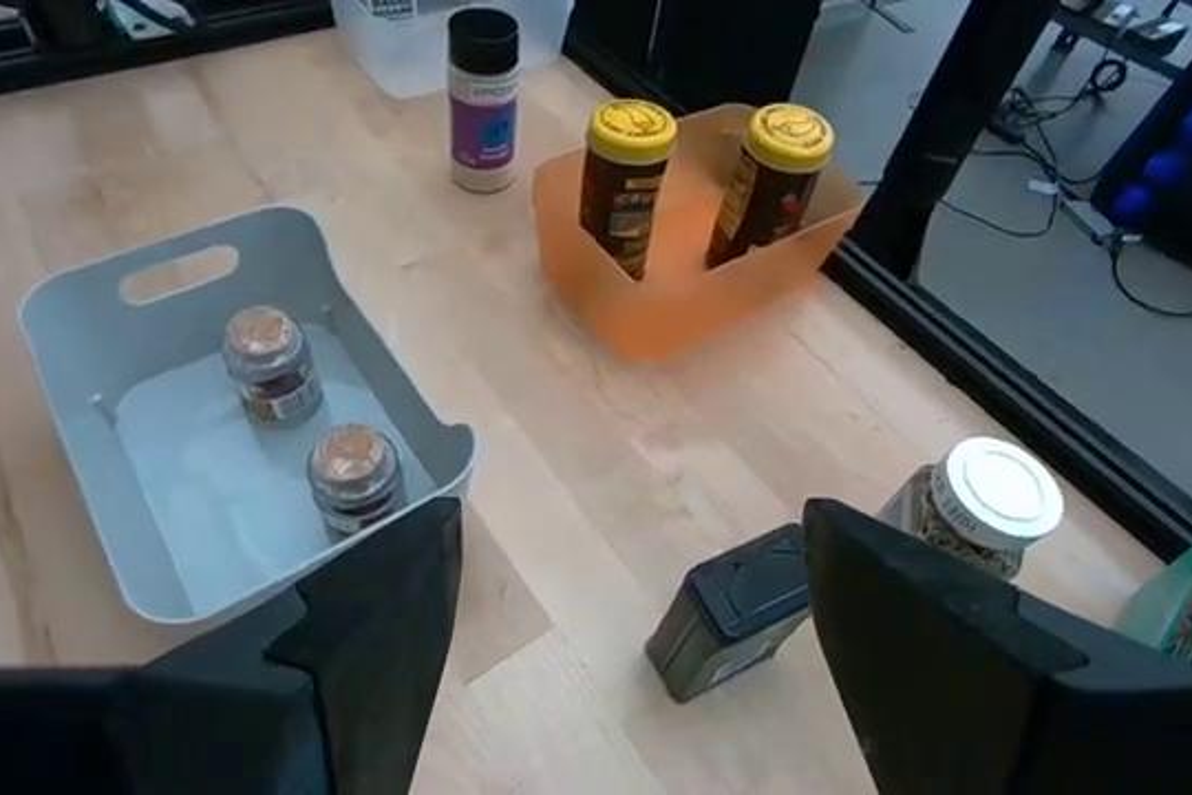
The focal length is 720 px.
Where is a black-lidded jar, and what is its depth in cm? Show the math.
Location: (484, 89)
Edges: (449, 100), (517, 100)
Span in pixels = 517 - 449 = 68 px
Actual span: about 4.5 cm
Distance from the camera = focal length * actual span / span in pixels = 720 * 4.5 / 68 = 47.6 cm
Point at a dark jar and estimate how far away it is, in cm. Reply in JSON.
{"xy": [740, 619], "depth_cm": 25.6}
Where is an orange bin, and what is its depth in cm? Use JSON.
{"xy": [683, 299], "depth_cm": 39.2}
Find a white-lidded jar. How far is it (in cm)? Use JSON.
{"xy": [981, 509], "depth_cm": 26.4}
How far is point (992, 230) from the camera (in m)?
1.970
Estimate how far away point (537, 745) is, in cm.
29.8
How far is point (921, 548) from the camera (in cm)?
8.6
